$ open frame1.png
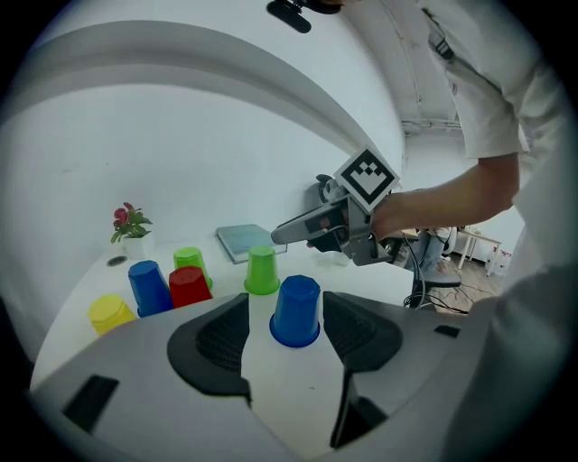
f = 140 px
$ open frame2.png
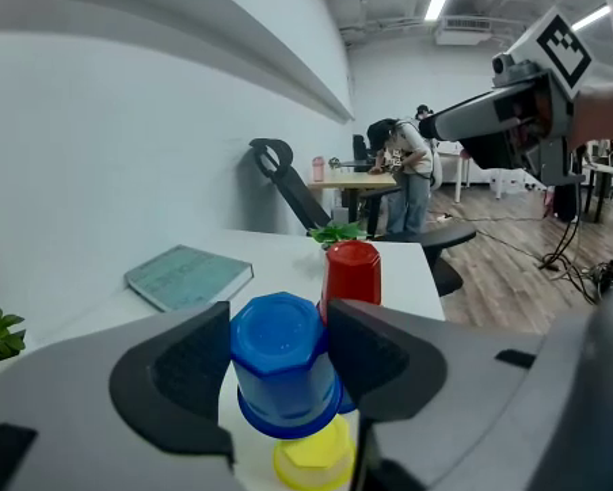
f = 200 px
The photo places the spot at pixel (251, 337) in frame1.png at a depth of 15.3cm.
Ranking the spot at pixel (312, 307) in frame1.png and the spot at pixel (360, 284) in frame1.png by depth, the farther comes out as the spot at pixel (360, 284) in frame1.png.
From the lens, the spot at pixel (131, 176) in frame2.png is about 34.1cm away.
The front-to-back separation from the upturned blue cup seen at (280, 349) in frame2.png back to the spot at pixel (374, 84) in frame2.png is 317.2cm.
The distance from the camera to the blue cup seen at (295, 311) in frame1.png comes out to 13.8cm.
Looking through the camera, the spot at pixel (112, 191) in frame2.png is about 30.5cm away.
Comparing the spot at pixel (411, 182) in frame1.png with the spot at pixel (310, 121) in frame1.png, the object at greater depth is the spot at pixel (411, 182) in frame1.png.
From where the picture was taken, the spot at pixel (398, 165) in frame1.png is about 215.0cm away.
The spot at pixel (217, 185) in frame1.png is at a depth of 46.9cm.
